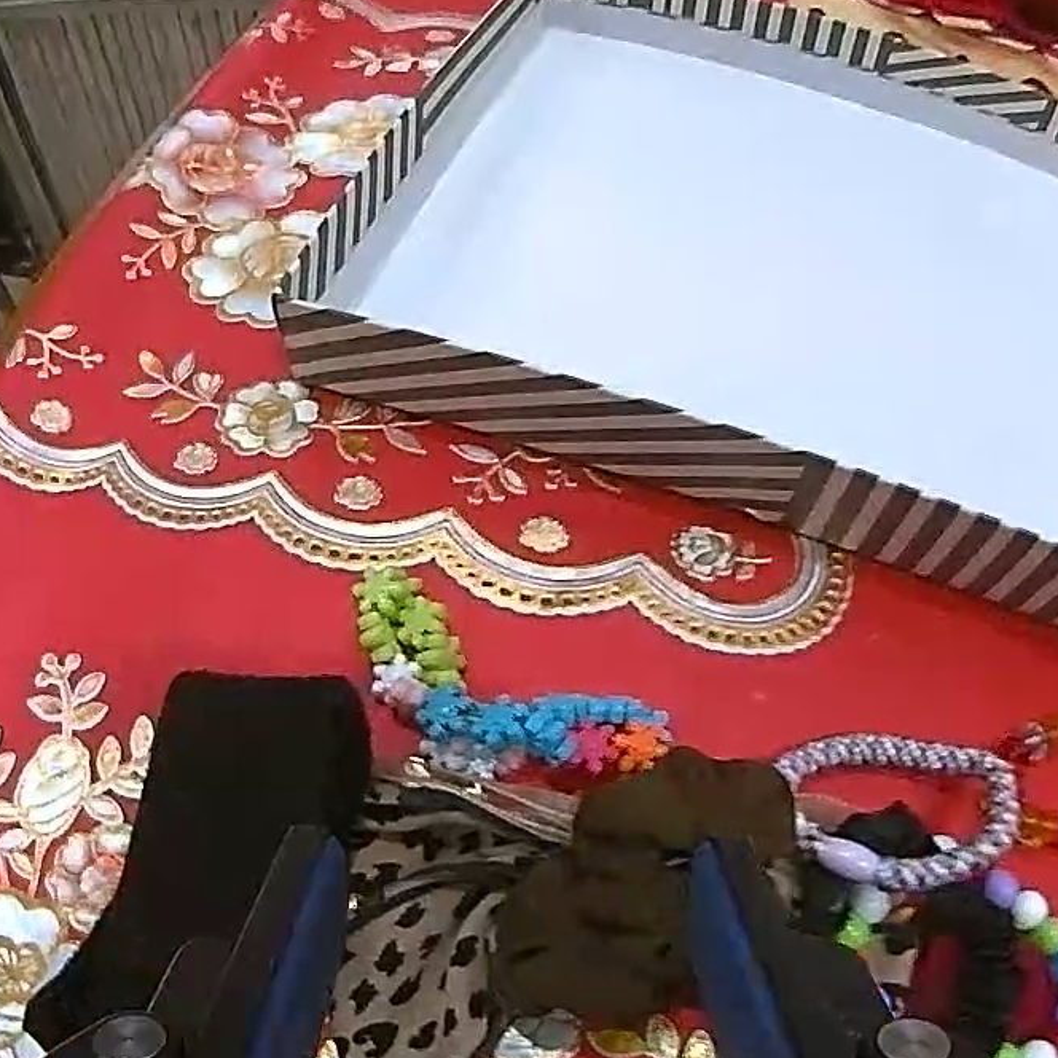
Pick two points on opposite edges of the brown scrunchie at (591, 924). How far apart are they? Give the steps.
Actual span: about 5.5 cm
Opposite edges: (558, 1007), (724, 762)
Span in pixels = sqrt((724 - 558)^2 + (1007 - 762)^2) = 296 px
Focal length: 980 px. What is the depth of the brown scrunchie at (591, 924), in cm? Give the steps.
Depth = focal length * actual span / span in pixels = 980 * 5.5 / 296 = 18.2 cm
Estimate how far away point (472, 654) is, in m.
0.243
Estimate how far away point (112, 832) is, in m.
0.221
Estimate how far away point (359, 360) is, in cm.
25.7
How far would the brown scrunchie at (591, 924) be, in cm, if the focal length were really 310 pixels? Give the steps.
Depth = focal length * actual span / span in pixels = 310 * 5.5 / 296 = 5.8 cm
